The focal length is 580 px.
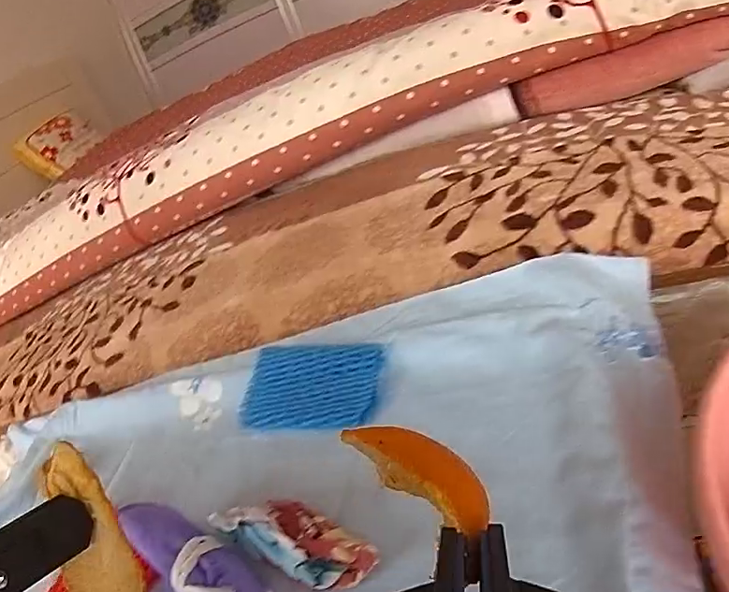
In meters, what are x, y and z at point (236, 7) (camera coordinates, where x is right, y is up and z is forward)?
(-0.659, 1.395, 2.486)

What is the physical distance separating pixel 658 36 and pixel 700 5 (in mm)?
60

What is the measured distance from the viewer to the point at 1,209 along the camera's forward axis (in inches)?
65.47

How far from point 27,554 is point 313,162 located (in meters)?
0.564

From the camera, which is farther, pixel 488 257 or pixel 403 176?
pixel 403 176

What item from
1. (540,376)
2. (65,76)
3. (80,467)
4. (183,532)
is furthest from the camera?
(65,76)

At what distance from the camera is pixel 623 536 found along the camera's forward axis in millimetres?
183

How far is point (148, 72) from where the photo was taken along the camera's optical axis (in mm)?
2736

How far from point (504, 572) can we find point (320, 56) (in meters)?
1.508

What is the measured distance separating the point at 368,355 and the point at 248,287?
0.213 meters

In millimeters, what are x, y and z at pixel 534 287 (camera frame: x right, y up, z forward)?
(103, 6, 341)

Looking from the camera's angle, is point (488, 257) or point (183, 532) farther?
point (488, 257)

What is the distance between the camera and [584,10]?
0.500m

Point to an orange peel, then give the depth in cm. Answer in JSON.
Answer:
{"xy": [427, 482], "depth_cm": 12.4}

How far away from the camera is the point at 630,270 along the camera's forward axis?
0.325 metres

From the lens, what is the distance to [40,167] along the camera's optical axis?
5.903ft

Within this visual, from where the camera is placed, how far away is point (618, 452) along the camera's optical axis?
0.718ft

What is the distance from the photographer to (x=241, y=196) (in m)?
0.691
